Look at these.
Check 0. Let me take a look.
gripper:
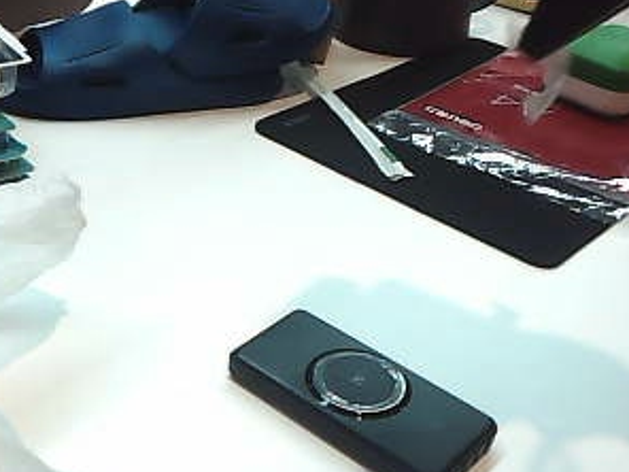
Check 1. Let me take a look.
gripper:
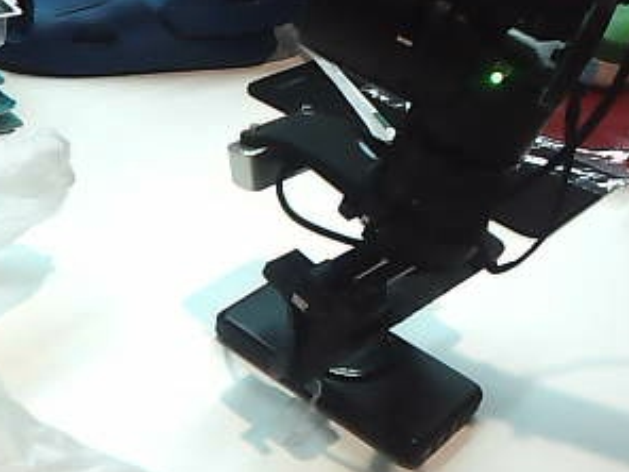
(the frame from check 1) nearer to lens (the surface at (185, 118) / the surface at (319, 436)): the surface at (319, 436)
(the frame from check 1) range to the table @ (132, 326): 54.9 centimetres
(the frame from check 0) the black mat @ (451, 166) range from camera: 81.2 centimetres
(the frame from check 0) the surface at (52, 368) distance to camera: 54.1 centimetres
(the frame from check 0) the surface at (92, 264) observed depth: 63.4 centimetres
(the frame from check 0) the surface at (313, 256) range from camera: 68.0 centimetres
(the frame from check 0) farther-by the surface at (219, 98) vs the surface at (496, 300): 19.8 centimetres
